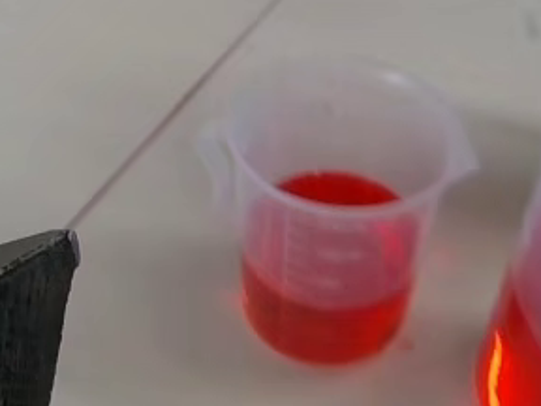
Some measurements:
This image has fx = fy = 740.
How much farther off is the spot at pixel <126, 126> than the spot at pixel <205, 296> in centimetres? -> 6.6 centimeters
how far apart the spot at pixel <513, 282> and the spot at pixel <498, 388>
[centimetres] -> 3.9 centimeters
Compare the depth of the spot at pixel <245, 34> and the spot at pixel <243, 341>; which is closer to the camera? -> The spot at pixel <243, 341>
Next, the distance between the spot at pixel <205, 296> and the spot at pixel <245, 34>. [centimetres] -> 18.0 centimeters
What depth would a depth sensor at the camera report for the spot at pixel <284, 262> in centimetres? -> 24.1 centimeters
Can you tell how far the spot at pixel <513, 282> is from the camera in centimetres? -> 22.2 centimeters
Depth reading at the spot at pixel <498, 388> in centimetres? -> 23.8 centimeters
